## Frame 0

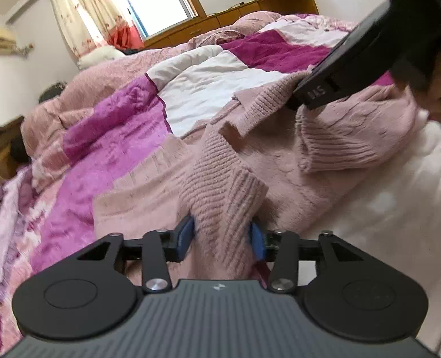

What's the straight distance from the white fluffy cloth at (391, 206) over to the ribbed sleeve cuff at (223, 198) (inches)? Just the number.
6
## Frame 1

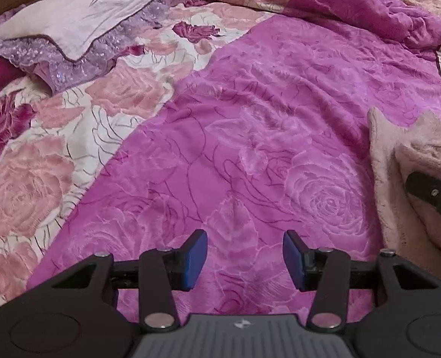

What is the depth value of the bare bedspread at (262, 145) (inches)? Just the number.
11
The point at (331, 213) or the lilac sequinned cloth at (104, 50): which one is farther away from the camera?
lilac sequinned cloth at (104, 50)
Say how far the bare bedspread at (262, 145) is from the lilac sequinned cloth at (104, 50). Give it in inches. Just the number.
12
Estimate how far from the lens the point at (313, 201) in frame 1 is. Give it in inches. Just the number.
9
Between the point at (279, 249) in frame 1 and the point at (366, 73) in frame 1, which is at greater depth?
point at (366, 73) in frame 1
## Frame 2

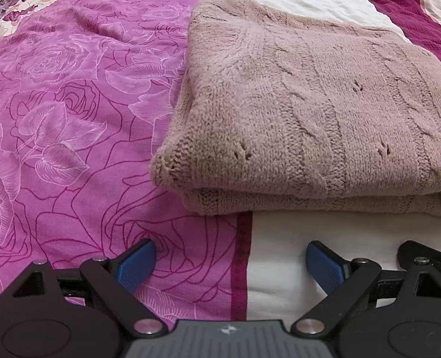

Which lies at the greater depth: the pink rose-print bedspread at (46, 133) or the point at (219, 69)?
pink rose-print bedspread at (46, 133)
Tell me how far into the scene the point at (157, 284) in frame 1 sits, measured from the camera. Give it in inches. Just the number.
3
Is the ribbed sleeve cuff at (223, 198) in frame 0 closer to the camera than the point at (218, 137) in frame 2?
No.
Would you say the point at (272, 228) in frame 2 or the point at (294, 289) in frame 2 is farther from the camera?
point at (272, 228) in frame 2
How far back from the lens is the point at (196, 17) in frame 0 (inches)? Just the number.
85
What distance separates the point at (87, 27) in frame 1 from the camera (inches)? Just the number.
15
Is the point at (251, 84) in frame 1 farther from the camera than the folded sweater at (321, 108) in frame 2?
Yes.
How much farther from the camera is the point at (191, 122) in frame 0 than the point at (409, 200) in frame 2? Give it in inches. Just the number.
11
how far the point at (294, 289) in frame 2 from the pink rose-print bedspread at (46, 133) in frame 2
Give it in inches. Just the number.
8
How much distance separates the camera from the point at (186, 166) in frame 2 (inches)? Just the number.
5
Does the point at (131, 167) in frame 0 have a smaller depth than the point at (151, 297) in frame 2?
No.
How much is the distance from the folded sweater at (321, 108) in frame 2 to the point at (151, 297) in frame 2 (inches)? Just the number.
5
